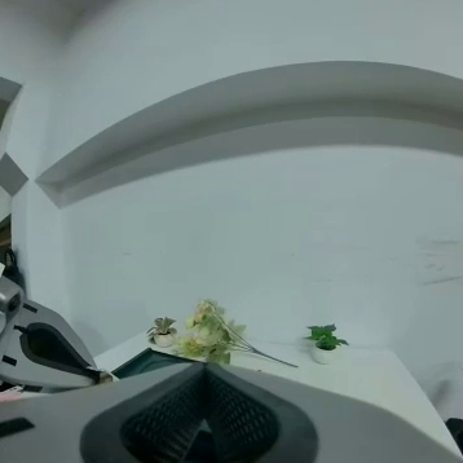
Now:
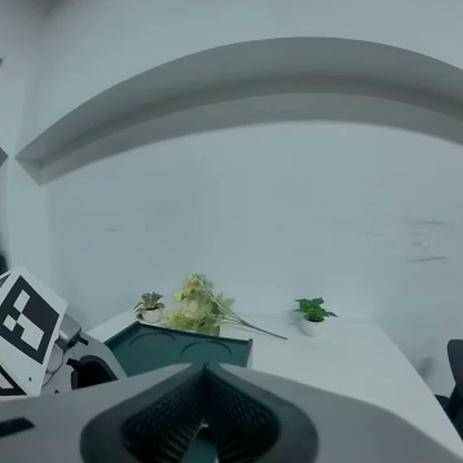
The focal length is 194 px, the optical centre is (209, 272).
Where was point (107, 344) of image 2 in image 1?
[120, 369]
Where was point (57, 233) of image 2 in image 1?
[75, 255]
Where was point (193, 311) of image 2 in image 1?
[204, 337]
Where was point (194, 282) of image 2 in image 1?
[206, 308]
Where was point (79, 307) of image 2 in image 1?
[95, 329]
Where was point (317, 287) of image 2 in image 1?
[328, 315]
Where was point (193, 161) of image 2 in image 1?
[205, 190]
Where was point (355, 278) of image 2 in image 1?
[367, 304]
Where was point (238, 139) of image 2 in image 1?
[248, 168]
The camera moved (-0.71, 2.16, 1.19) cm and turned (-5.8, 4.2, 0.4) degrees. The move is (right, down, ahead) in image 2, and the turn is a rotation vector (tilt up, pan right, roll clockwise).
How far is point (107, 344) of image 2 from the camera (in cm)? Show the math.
Same point in image 1: (120, 369)
Lens distortion: too large to triangulate
Depth ≈ 30.7 cm
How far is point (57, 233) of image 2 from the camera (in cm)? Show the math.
Same point in image 1: (75, 255)
Lens distortion: too large to triangulate
Depth ≈ 82.0 cm
